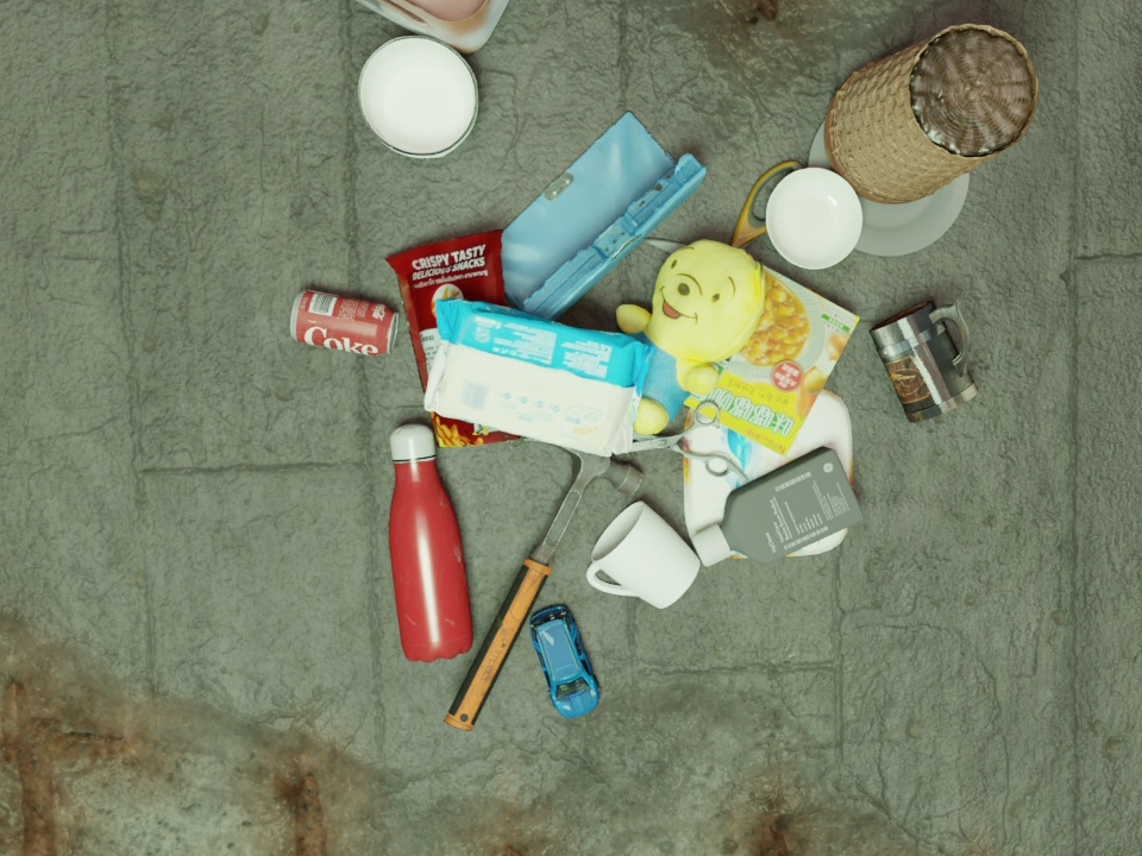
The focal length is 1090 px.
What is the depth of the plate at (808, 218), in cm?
114.3
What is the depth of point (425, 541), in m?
1.076
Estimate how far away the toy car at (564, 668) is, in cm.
115.4
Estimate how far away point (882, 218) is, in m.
1.168
